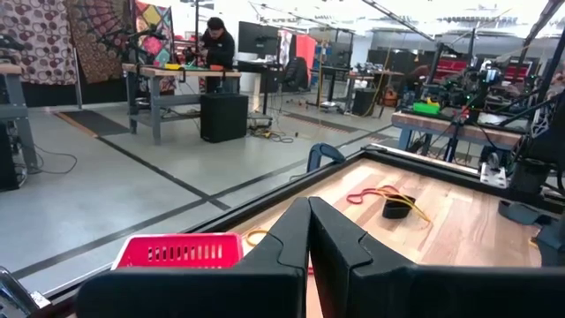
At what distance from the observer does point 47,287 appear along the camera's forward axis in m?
1.335

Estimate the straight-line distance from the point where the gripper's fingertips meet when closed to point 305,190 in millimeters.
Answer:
459

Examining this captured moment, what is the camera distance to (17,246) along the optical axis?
1567 mm

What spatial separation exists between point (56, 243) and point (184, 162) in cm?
141.6

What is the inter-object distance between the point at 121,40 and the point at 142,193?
317.9 centimetres

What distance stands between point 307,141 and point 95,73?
3.287m

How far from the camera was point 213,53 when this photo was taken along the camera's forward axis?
127.35 inches

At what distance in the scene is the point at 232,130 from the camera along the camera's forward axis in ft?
12.284

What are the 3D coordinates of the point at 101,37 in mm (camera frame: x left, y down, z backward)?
(2634, -1795, -4092)

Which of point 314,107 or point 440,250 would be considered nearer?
point 440,250

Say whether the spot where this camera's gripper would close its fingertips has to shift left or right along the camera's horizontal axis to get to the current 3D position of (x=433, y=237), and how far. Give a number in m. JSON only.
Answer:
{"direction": "right", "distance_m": 0.225}

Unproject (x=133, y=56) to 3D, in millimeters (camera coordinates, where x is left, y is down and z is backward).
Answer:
(1772, -1233, -3342)

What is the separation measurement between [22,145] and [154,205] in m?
1.166

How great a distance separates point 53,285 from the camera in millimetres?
1350

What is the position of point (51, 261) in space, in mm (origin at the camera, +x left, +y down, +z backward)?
(1223, 526, -1488)

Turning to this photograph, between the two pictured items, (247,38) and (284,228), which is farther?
(247,38)

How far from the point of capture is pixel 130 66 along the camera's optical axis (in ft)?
10.731

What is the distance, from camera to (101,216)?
1.909 meters

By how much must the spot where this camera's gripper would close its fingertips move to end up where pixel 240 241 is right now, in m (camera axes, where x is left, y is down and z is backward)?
(0.056, 0.064, -0.189)

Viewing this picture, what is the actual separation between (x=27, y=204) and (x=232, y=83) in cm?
243.2

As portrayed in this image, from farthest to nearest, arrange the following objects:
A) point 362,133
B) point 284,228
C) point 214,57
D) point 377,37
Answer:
point 377,37, point 362,133, point 214,57, point 284,228

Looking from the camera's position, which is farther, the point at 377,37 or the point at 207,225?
the point at 377,37

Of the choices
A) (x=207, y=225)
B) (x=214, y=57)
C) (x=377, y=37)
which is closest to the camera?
(x=207, y=225)

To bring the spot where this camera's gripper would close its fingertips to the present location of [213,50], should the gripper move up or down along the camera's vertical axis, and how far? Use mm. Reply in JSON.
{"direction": "up", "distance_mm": 1272}

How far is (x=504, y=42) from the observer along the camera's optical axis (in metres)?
3.826

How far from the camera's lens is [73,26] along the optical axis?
3820mm

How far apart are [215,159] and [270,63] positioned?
194.2 centimetres
